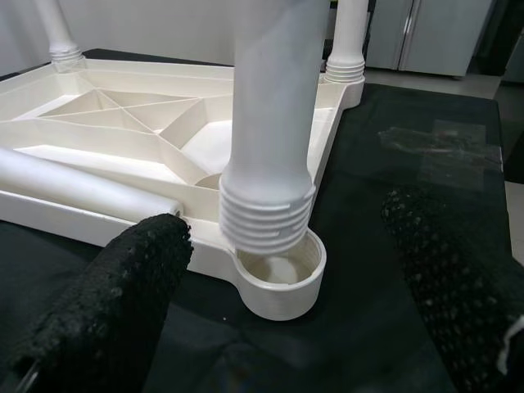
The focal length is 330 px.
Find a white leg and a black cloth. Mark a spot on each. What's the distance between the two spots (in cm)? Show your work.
White leg: at (266, 186), depth ≈ 15.7 cm
Black cloth: at (363, 340), depth ≈ 20.1 cm
Difference across the image ≈ 11.0 cm
Depth difference = 20.1 - 15.7 = 4.4 cm
Distance = √(difference across the image² + depth difference²) = √(11.0² + 4.4²) = 11.8 cm
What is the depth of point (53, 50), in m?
0.490
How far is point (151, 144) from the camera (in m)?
0.325
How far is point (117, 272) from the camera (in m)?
0.065
